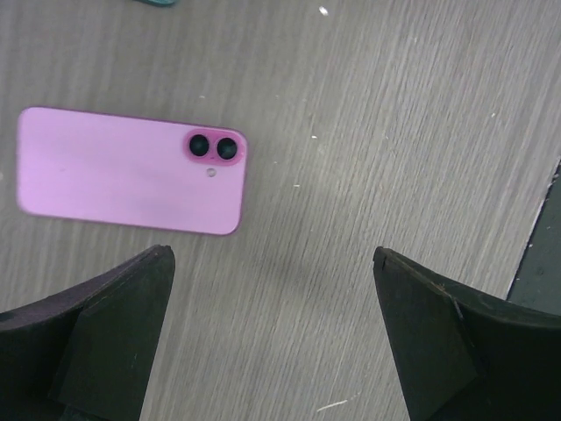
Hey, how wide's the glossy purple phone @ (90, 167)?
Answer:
6.9 centimeters
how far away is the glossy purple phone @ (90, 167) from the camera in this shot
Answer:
22.3 centimeters
